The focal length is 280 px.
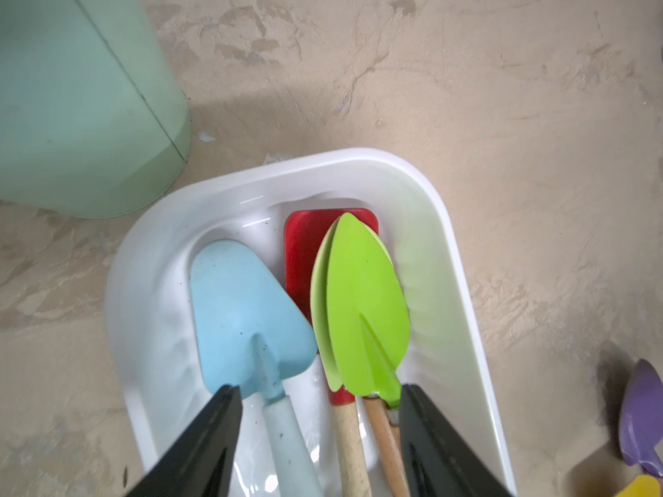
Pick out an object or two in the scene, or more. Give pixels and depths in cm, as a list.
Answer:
- storage box (423, 224): 16.3 cm
- red shovel (303, 245): 17.4 cm
- light blue shovel (243, 310): 16.8 cm
- mint-green cup (45, 98): 6.9 cm
- green shovel (363, 310): 17.0 cm

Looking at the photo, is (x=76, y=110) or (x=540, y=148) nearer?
(x=76, y=110)

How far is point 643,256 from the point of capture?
292 millimetres

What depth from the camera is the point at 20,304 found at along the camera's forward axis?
0.141 metres

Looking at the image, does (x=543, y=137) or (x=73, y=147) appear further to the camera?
(x=543, y=137)

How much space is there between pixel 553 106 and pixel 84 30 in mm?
340

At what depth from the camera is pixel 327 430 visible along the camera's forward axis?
0.625 feet

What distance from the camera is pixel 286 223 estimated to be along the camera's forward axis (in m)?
0.172

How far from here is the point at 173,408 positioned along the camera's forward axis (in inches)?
5.33

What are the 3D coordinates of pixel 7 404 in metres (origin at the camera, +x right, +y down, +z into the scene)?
(-0.168, 0.076, 0.139)

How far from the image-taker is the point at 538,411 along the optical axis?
248 millimetres

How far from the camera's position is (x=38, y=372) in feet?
0.468

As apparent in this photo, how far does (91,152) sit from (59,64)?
34mm

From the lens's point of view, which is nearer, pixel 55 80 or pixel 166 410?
pixel 55 80

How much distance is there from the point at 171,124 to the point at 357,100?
131 millimetres

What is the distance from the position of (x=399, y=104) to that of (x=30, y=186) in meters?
0.218

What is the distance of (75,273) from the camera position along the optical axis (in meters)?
0.148

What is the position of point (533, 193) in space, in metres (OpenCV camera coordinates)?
(0.180, -0.046, 0.253)
